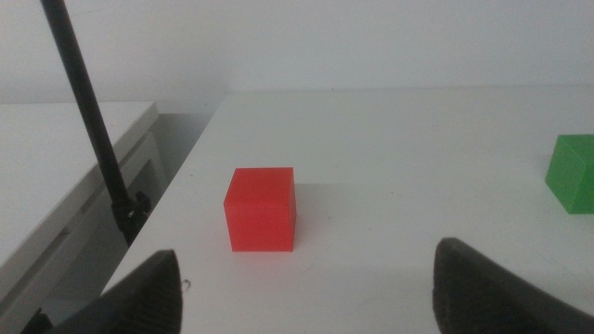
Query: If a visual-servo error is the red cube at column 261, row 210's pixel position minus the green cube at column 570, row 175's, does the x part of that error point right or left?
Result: left
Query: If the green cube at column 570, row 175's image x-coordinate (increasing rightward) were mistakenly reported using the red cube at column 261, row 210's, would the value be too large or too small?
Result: too small
